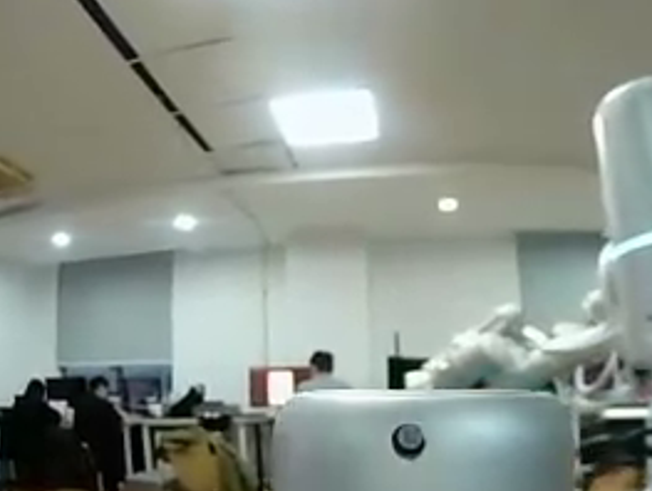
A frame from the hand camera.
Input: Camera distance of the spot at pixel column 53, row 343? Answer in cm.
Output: About 528 centimeters.
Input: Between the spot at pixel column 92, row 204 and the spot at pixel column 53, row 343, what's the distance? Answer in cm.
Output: About 211 centimeters.
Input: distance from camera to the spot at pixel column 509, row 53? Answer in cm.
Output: About 247 centimeters.
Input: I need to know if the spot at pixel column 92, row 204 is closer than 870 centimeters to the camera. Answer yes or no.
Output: Yes.
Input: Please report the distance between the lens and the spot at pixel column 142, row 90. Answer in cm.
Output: About 277 centimeters.
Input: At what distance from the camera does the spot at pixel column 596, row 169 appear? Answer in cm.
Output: About 372 centimeters.
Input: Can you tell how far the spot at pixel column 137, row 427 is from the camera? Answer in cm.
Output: About 470 centimeters.
